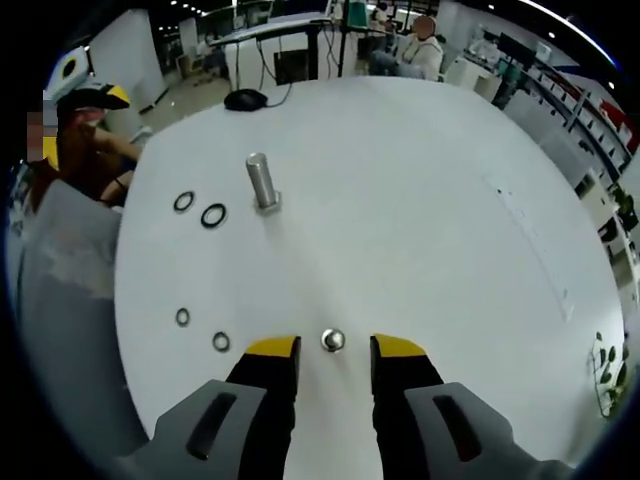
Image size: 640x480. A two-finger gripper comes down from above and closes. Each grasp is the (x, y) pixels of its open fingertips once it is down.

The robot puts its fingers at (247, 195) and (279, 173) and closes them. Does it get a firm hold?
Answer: Yes

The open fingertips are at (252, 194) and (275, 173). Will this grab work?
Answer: Yes

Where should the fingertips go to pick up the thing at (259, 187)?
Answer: [[246, 193], [276, 172]]

